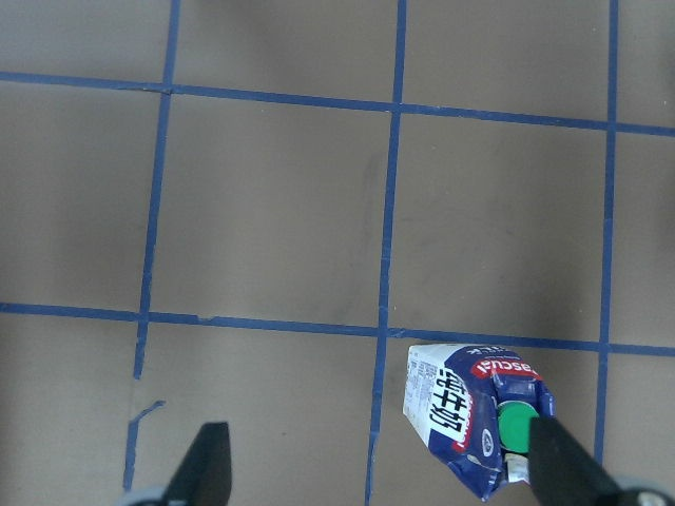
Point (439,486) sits 506mm from the camera.
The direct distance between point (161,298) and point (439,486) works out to 347mm.
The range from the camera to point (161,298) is 503mm.
